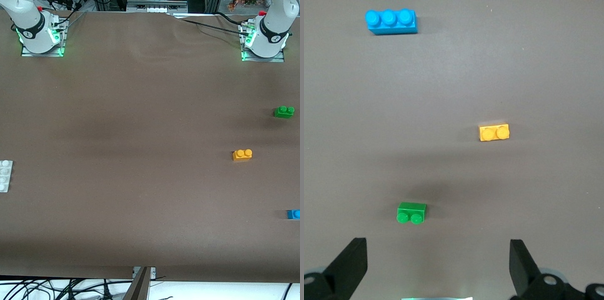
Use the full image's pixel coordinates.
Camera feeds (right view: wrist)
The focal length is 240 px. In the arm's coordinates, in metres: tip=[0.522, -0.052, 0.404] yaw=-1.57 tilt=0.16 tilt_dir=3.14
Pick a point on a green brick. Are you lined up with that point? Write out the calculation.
Green brick: pixel (411, 212)
Going straight down, the gripper lands at: (449, 135)
Gap right in the image ≈ -0.093 m
Gap up in the image ≈ -0.172 m
Image right, in the arm's axes = (cos(yaw), sin(yaw)) = (cos(-1.57), sin(-1.57)) = (0.001, -1.000)
Image up, in the arm's axes = (-sin(yaw), cos(yaw)) = (1.000, 0.001)
Move = gap right × image right + gap up × image up = -0.093 × (0.001, -1.000) + (-0.172) × (1.000, 0.001) = (-0.172, 0.093) m
Goal = tip + move = (0.522, -0.052) + (-0.172, 0.093) = (0.350, 0.041) m
Length of the move = √((-0.172)² + 0.093²) = 0.196 m
Lined up (within 0.02 m)? 0.196 ≥ 0.02, so no
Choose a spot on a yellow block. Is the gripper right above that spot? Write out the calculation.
Yellow block: pixel (494, 132)
Going straight down, the gripper lands at: (449, 135)
Gap right in the image ≈ 0.098 m
Gap up in the image ≈ 0.011 m
Image right, in the arm's axes = (cos(yaw), sin(yaw)) = (cos(-1.57), sin(-1.57)) = (0.001, -1.000)
Image up, in the arm's axes = (-sin(yaw), cos(yaw)) = (1.000, 0.001)
Move = gap right × image right + gap up × image up = 0.098 × (0.001, -1.000) + 0.011 × (1.000, 0.001) = (0.011, -0.098) m
Goal = tip + move = (0.522, -0.052) + (0.011, -0.098) = (0.533, -0.150) m
Length of the move = √(0.011² + (-0.098)²) = 0.099 m
Lined up (within 0.02 m)? 0.099 ≥ 0.02, so no
